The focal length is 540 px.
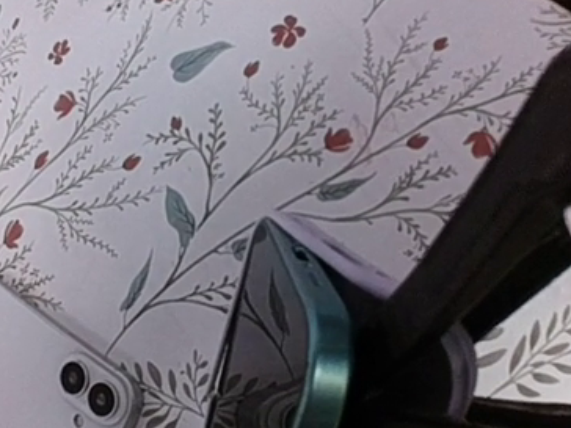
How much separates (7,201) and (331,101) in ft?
0.593

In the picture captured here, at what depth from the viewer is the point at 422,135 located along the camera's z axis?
0.197m

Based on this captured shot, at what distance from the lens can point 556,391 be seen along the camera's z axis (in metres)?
0.157

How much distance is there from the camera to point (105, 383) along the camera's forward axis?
0.658 feet

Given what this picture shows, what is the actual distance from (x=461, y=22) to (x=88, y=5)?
21.1 cm

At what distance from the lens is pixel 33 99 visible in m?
0.278

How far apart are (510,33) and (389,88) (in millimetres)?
56

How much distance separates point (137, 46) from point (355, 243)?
0.156 metres

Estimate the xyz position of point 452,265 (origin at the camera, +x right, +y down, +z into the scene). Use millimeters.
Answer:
(25, 8, 76)

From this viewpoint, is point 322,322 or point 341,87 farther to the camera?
point 341,87

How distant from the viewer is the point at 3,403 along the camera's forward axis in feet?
0.723

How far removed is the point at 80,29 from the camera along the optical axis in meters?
0.281

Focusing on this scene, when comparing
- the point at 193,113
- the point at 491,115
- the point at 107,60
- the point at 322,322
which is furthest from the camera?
the point at 107,60

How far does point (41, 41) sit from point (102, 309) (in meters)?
0.175

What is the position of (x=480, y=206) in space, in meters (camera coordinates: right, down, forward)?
(0.027, -0.001, 0.071)

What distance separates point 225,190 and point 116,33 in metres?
0.120

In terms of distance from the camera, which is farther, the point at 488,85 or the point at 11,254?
the point at 11,254

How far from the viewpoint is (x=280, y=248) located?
115 millimetres

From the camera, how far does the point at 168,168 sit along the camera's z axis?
231mm

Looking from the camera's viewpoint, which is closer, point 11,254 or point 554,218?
point 554,218

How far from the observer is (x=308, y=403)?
0.084 metres

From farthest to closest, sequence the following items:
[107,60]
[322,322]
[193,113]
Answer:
[107,60] → [193,113] → [322,322]

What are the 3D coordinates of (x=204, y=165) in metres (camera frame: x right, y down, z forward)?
(-0.034, -0.021, 0.225)
